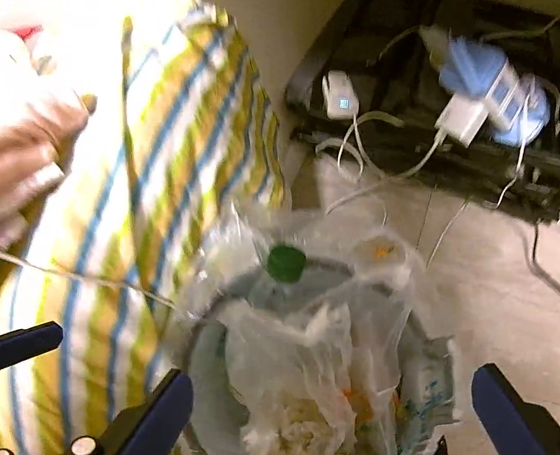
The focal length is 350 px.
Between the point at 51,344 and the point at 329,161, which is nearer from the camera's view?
the point at 51,344

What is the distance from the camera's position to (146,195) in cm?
31.2

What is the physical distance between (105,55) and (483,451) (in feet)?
2.63

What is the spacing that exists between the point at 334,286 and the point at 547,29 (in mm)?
776

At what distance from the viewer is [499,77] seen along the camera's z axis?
367 millimetres

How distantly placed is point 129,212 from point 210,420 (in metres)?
0.21

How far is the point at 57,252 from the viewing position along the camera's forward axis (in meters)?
0.26

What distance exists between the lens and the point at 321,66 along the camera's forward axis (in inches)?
24.12

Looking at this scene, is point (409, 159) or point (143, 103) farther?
point (409, 159)

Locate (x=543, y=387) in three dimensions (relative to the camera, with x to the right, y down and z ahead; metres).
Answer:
(0.461, 0.272, 0.433)

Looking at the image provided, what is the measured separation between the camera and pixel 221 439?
11.30 inches

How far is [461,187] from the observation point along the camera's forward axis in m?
0.56

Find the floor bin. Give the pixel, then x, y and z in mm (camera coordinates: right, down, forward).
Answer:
[215,447], at (-69, 206, 280)

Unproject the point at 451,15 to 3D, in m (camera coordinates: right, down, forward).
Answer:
(0.331, -0.465, 0.566)

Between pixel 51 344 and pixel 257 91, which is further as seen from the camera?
pixel 257 91

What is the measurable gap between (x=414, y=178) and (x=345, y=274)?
0.39m

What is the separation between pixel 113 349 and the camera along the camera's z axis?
299mm

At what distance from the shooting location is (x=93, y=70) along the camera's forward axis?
32.0 cm
